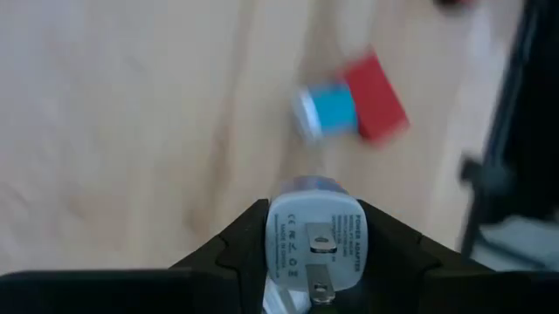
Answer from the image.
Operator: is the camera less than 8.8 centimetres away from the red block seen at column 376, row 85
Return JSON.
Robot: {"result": false}
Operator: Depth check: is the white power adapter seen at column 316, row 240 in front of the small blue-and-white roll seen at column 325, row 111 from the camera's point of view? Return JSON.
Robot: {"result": true}
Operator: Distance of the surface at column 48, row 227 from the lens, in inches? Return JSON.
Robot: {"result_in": 6.8}
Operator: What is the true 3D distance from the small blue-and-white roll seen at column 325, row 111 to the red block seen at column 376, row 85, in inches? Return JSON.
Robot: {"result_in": 1.9}
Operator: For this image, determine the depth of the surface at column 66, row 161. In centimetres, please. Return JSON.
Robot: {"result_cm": 17.2}
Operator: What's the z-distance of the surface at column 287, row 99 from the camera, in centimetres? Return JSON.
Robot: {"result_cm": 20.0}
